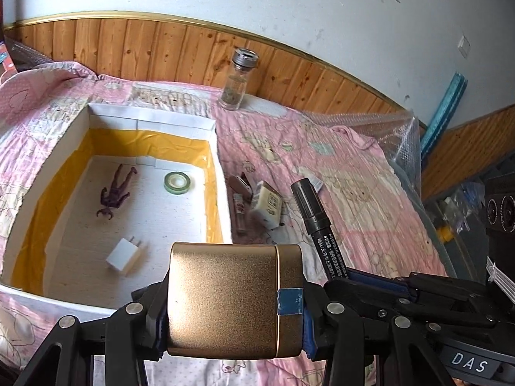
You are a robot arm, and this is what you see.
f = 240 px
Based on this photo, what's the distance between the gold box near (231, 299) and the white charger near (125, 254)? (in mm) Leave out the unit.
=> 248
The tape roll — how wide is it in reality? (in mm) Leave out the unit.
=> 49
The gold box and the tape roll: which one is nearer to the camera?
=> gold box
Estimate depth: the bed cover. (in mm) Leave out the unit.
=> 558
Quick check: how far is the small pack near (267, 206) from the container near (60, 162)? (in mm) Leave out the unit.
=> 334
